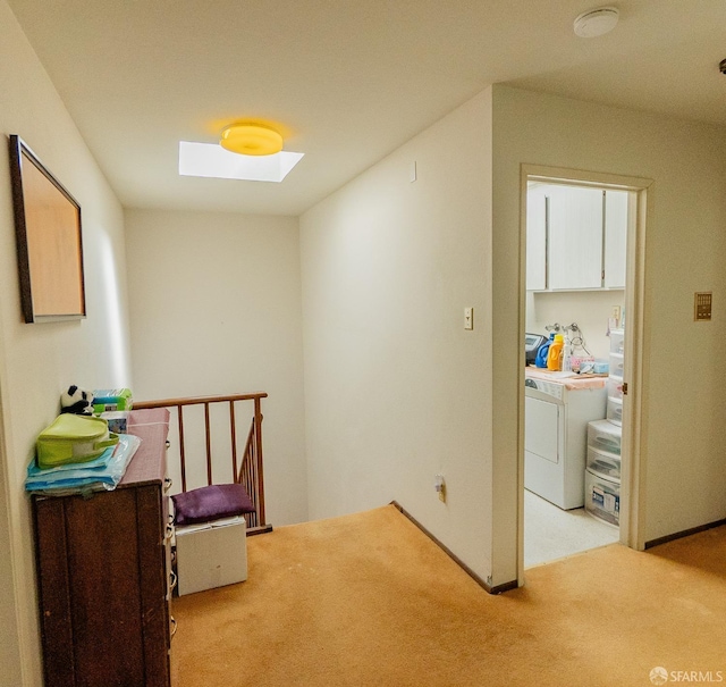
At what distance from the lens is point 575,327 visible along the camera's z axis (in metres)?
3.94

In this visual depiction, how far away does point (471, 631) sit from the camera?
1.94 m

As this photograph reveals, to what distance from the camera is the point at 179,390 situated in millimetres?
4688

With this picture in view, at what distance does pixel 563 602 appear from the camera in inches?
84.0

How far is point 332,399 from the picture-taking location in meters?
4.30

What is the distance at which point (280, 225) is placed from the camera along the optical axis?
4.95 m

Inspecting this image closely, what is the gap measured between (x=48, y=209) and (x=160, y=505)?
1.11 m

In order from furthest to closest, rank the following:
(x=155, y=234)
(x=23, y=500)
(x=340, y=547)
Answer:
1. (x=155, y=234)
2. (x=340, y=547)
3. (x=23, y=500)

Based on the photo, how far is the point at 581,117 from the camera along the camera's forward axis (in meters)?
2.23

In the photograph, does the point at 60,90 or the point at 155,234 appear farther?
the point at 155,234

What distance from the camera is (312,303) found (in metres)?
4.73

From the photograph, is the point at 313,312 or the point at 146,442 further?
the point at 313,312

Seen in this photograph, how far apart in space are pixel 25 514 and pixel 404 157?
8.06 ft

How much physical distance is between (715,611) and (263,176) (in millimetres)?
3656

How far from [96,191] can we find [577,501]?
381cm

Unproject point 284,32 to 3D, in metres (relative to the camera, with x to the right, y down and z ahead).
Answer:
(-0.27, -1.06, 1.61)

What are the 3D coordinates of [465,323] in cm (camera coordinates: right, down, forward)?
(50, -10, 228)

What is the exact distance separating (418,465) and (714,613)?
4.88 ft

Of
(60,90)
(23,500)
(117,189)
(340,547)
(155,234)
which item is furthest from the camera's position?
(155,234)

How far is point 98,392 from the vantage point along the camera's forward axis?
2311mm

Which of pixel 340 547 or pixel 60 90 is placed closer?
pixel 60 90

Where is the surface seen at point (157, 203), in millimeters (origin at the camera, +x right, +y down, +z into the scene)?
(-1868, -1266, 4266)

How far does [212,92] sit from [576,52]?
4.92 feet
